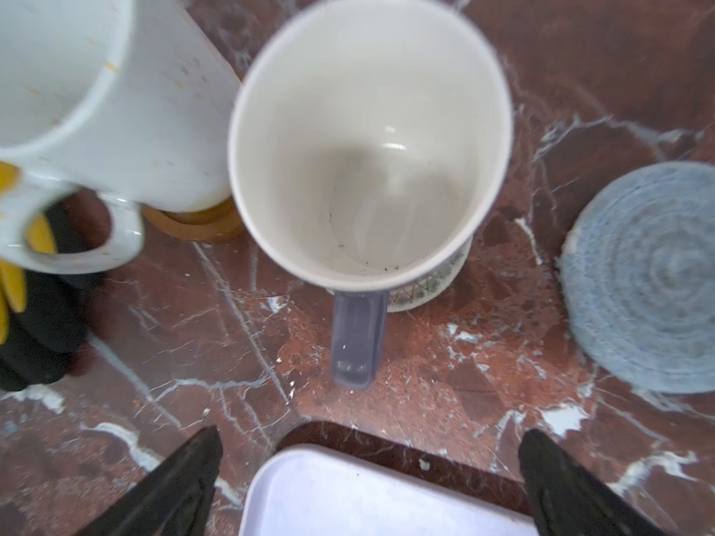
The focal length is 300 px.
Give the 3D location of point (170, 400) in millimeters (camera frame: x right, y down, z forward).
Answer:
(-123, 82, 202)

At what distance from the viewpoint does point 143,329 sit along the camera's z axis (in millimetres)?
210

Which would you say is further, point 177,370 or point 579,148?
point 177,370

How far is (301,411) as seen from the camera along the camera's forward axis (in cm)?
18.4

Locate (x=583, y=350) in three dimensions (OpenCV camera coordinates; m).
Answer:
(0.119, 0.041, 0.155)

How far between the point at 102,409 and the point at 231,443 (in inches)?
3.88

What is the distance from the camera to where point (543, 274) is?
164mm

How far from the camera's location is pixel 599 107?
165 mm

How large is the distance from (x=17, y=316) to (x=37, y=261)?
12.5 cm

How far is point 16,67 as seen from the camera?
135 mm

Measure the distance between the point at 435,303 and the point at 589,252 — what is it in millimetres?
83

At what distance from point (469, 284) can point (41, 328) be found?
27.0 cm

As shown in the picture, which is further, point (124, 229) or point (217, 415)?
point (217, 415)

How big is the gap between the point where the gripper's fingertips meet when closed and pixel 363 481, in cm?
9.8

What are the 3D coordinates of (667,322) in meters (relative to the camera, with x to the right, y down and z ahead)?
(0.154, 0.025, 0.146)

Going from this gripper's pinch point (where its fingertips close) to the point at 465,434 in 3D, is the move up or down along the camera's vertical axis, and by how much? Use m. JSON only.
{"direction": "down", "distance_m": 0.035}

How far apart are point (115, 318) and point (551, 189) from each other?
0.951 ft

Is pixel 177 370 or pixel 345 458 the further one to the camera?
pixel 177 370

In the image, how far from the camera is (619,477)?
15.0 centimetres

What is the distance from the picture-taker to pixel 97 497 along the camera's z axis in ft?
0.677

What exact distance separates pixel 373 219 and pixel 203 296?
122 millimetres

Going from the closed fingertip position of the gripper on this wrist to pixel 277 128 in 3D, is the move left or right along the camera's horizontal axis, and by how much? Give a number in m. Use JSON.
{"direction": "left", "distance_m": 0.029}

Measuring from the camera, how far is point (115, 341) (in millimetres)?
213

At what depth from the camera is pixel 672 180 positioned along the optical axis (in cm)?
15.0

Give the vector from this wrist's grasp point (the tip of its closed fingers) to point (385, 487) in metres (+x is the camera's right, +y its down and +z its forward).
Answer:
(0.014, 0.064, 0.074)
